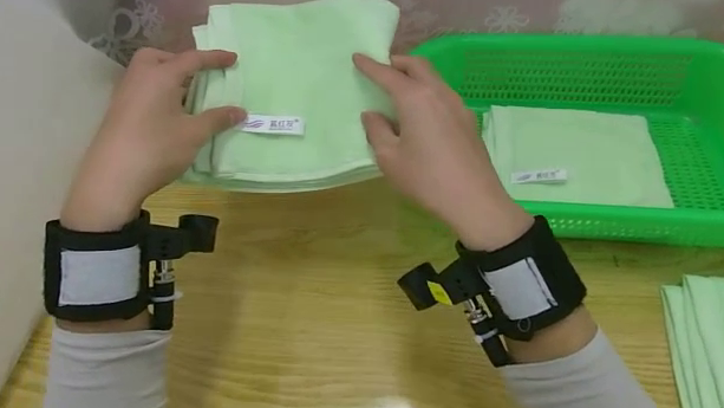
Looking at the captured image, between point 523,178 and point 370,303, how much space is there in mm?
206

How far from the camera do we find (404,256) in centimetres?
56.5

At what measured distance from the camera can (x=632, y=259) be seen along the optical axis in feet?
1.778

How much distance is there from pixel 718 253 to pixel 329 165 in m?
0.379

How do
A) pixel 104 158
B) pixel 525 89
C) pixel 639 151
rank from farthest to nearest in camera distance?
pixel 525 89 → pixel 639 151 → pixel 104 158

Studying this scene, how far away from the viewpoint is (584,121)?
610mm

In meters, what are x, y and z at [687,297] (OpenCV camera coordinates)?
(0.276, 0.086, 0.502)

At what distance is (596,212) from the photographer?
0.503m

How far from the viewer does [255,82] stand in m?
0.453

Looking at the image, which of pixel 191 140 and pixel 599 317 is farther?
pixel 599 317

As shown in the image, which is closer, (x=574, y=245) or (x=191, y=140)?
(x=191, y=140)

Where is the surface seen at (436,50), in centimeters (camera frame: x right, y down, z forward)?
(8.5, -19.3, 63.2)

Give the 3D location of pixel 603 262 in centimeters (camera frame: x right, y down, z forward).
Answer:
(22.3, 5.8, 54.0)

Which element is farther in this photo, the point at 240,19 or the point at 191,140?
the point at 240,19

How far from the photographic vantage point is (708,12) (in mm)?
571

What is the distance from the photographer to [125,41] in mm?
615

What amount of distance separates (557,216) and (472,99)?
8.92 inches

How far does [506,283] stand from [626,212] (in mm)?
240

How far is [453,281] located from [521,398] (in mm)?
85

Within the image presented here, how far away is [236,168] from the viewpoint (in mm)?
419

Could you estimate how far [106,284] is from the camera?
1.045ft

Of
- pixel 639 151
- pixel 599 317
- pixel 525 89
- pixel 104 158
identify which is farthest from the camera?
pixel 525 89

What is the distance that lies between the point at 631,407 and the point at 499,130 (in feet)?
1.174
